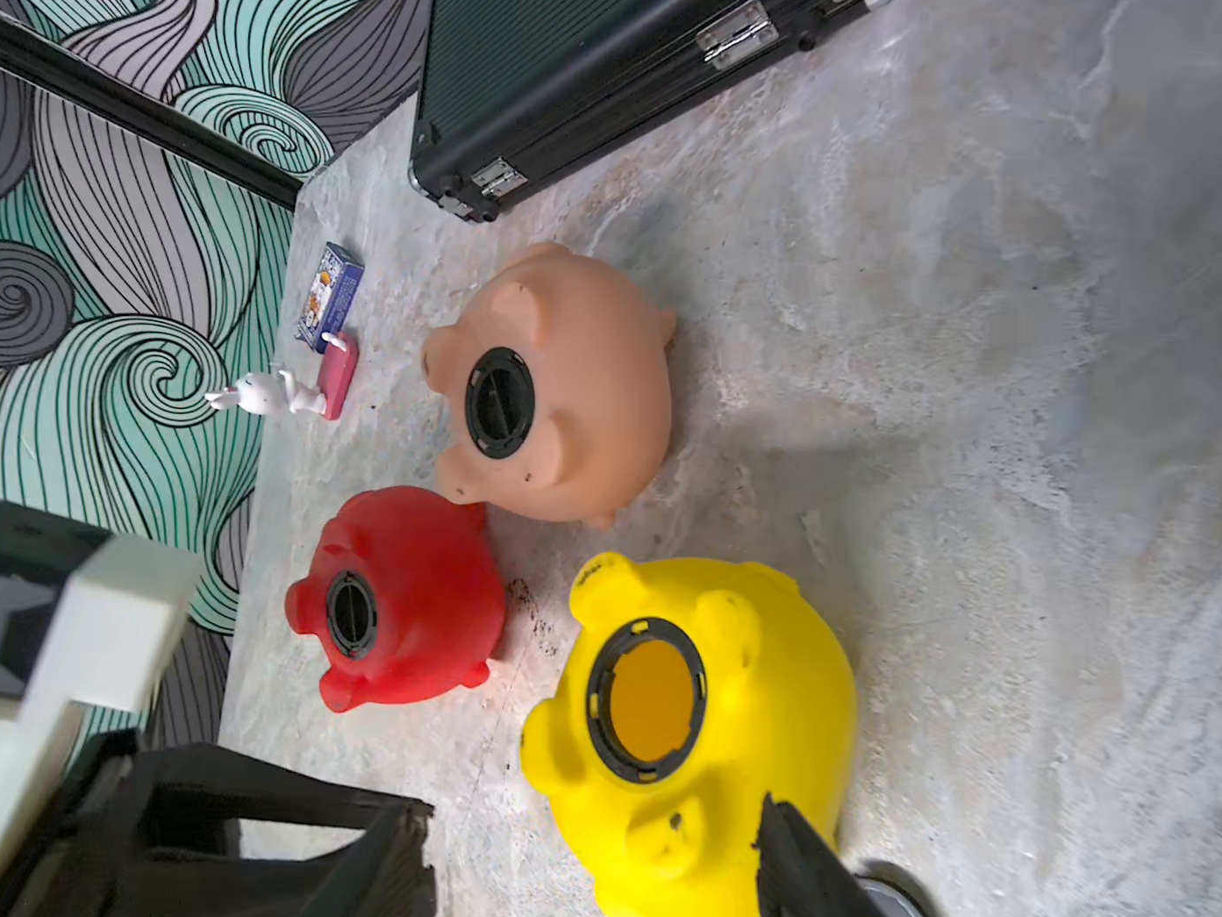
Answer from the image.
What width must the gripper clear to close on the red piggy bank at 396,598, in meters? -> 0.118 meters
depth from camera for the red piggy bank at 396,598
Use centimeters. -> 29.7 centimeters
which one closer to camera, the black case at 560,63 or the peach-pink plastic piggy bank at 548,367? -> The peach-pink plastic piggy bank
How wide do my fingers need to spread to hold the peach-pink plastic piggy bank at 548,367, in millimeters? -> 112 millimeters
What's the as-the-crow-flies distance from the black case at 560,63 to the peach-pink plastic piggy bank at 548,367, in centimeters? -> 18.0 centimeters
